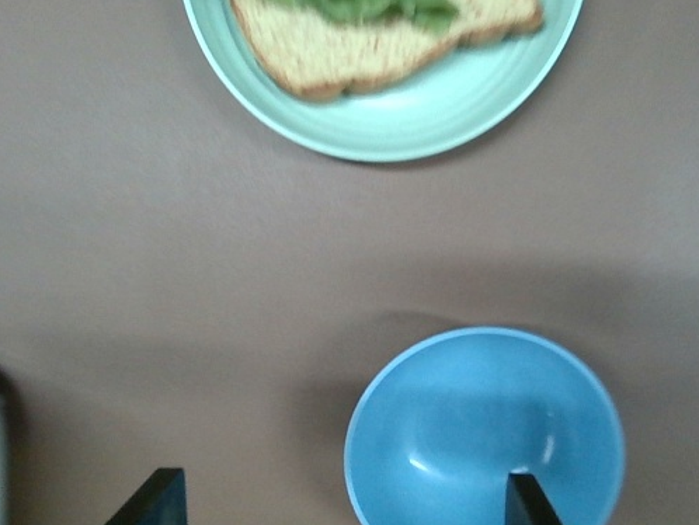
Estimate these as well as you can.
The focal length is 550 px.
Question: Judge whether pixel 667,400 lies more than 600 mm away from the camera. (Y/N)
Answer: N

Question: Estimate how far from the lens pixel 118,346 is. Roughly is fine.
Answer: The distance between the lens and pixel 118,346 is 322 mm.

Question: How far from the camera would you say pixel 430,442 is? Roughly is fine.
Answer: Measured from the camera, pixel 430,442 is 304 mm away.

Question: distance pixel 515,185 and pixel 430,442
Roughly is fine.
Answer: In the real scene, pixel 515,185 and pixel 430,442 are separated by 152 mm, point to point.

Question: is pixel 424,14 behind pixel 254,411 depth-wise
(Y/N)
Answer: N

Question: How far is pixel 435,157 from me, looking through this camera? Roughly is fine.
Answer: In this image, the depth of pixel 435,157 is roughly 298 mm.

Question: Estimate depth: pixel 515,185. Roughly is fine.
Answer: In this image, the depth of pixel 515,185 is roughly 295 mm.

